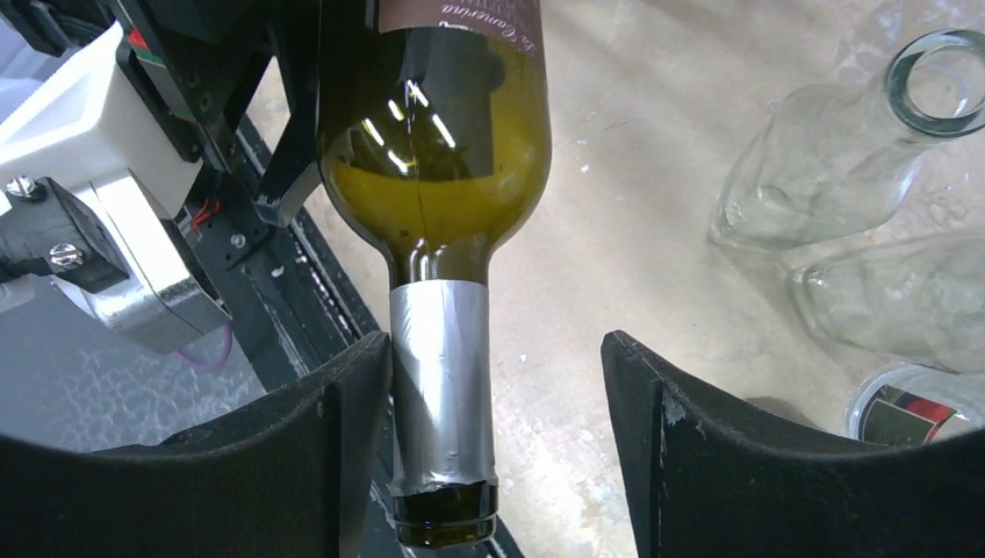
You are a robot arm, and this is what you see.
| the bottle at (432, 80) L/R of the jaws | Left. |
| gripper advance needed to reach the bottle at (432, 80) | 4.2 centimeters. |
